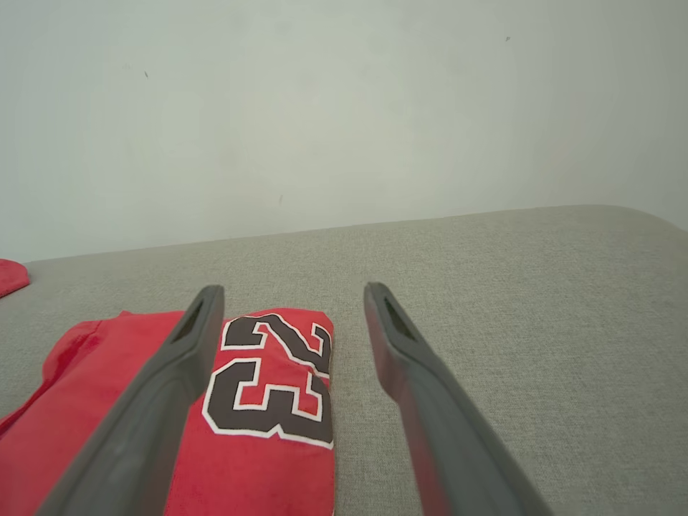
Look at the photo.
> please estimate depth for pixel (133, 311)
I'd estimate 33.7 cm.
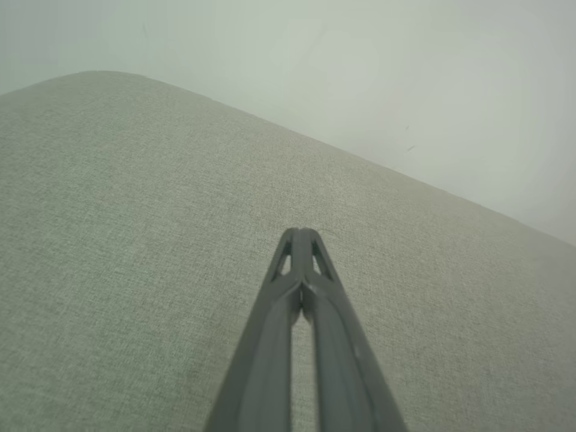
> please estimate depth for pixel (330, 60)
I'd estimate 54.9 cm.
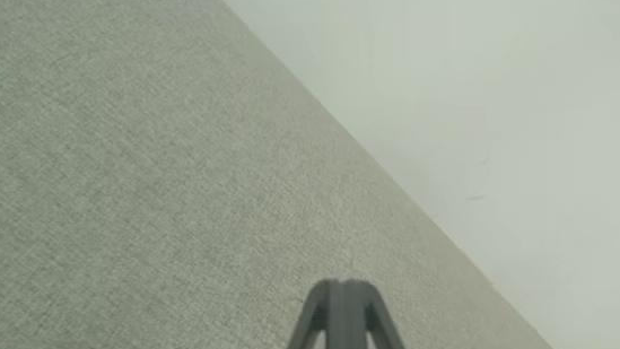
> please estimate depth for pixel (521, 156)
I'd estimate 64.1 cm.
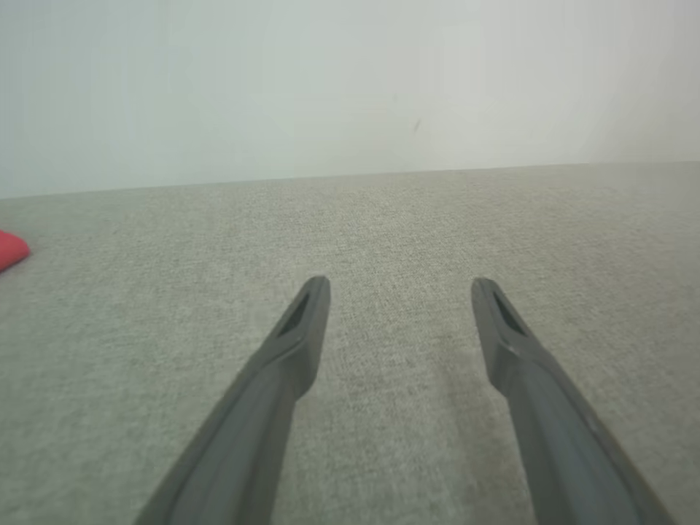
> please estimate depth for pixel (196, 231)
I'd estimate 19.2 cm.
